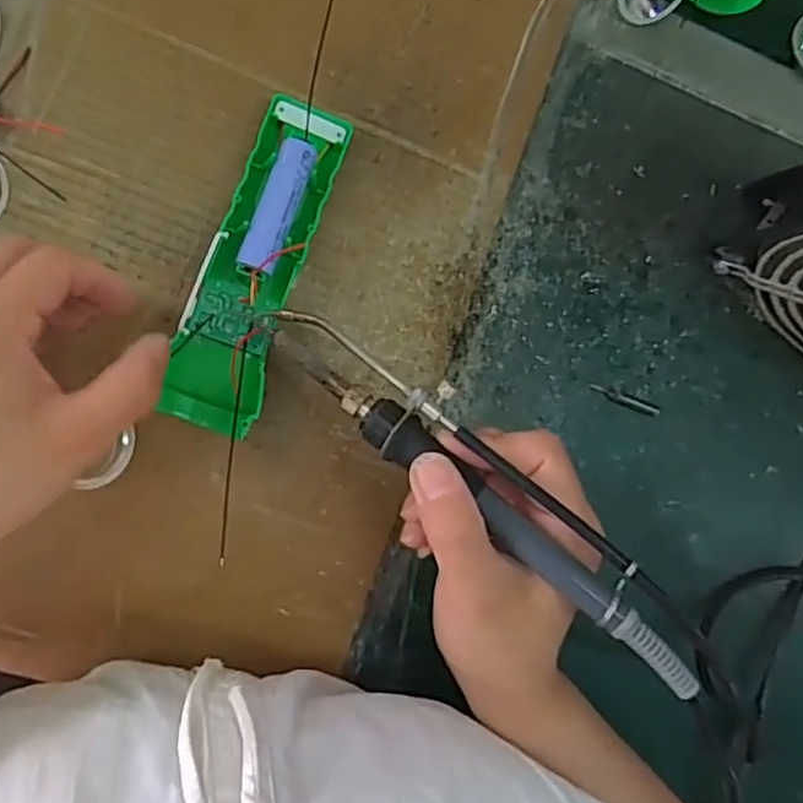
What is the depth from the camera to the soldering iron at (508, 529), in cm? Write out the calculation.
Opposite edges: (290, 311), (680, 699)
Actual size across the line of sight ≈ 21.2 cm
Size in pixels = sqrt((680 - 290)^2 + (699 - 311)^2) = 550 px
Focal length ≈ 700 px
Depth = focal length * actual size / size in pixels = 700 * 21.2 / 550 = 27.0 cm
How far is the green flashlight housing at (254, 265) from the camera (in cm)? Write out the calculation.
Opposite edges: (304, 102), (198, 426)
Actual size across the line of sight ≈ 16.0 cm
Size in pixels = sqrt((304 - 198)^2 + (426 - 102)^2) = 341 px
Depth = focal length * actual size / size in pixels = 700 * 16.0 / 341 = 32.8 cm
